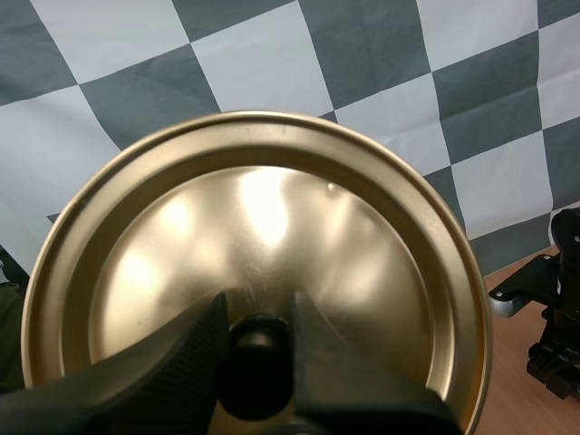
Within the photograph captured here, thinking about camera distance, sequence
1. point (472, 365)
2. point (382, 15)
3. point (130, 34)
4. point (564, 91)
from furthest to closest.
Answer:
point (564, 91)
point (382, 15)
point (130, 34)
point (472, 365)

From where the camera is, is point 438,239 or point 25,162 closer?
point 438,239

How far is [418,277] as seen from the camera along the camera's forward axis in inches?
5.89

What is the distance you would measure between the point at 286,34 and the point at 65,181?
1.239 feet

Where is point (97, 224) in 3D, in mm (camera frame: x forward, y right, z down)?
(141, -80, 3)

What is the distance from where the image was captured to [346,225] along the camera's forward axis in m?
0.148

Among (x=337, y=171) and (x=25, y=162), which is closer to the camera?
(x=337, y=171)

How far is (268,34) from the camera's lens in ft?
1.579

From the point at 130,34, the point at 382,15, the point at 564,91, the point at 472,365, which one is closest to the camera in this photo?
the point at 472,365

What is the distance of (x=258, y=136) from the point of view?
14.4 cm

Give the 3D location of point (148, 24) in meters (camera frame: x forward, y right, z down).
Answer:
(0.456, -0.194, -0.252)

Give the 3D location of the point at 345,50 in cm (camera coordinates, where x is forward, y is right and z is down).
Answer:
(50.1, 7.0, -23.8)

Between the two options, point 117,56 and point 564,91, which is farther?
point 564,91

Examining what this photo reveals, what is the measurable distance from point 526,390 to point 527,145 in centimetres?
37.5

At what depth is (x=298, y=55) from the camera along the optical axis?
1.627 ft

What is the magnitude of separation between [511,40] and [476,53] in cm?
5.2

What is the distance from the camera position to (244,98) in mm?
507

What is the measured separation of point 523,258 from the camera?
26.04 inches

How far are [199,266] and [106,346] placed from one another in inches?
2.03

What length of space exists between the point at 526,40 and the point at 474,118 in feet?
0.404

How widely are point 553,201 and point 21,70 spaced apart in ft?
2.762

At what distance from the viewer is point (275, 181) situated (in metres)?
0.149

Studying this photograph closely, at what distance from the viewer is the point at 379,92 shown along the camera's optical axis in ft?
1.738
